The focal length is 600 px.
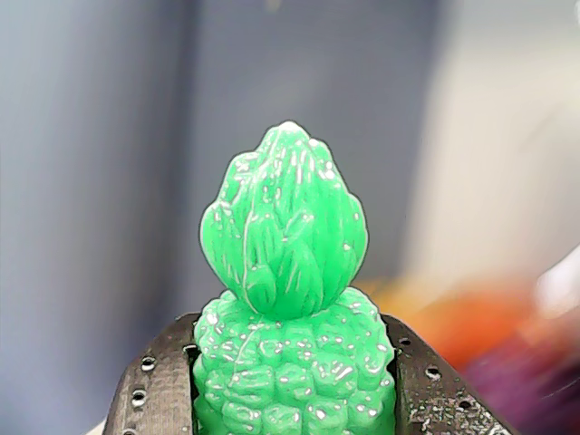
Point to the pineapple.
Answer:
(290, 317)

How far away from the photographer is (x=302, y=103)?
38.5 centimetres
